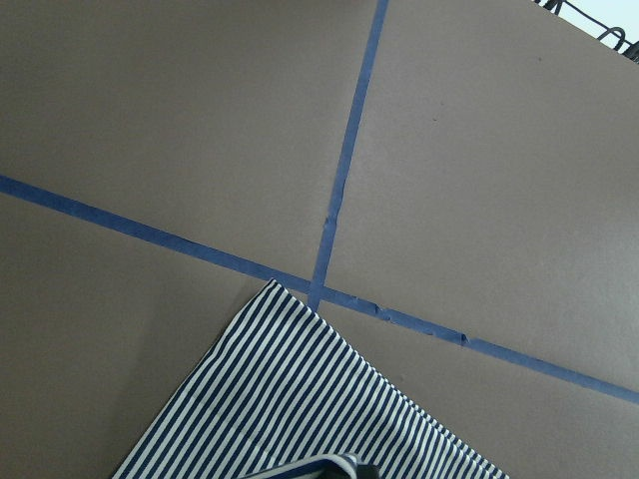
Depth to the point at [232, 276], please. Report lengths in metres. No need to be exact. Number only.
0.31
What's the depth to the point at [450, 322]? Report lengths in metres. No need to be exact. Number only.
0.37
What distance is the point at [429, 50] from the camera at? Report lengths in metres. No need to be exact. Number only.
0.44
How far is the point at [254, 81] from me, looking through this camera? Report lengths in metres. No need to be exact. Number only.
0.36
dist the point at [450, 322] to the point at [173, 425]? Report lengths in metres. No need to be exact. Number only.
0.22
